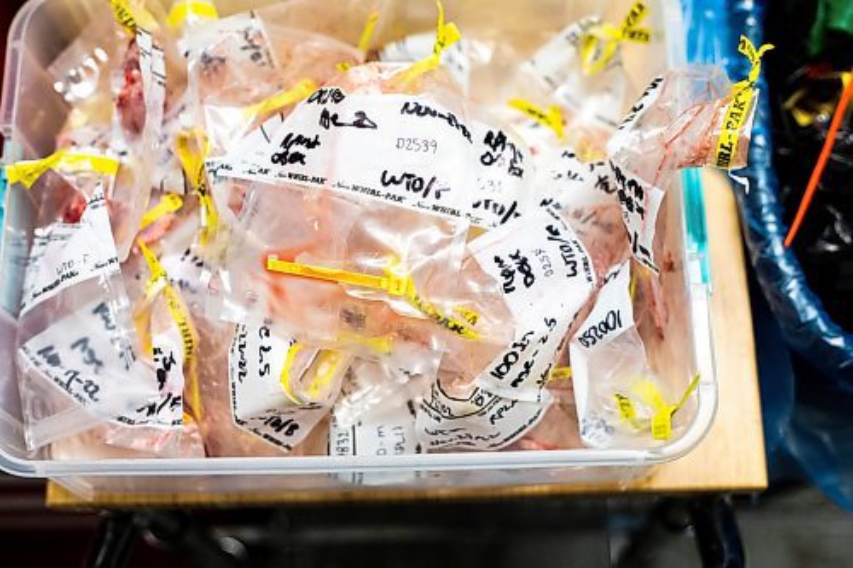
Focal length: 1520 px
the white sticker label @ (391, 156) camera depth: 852 mm
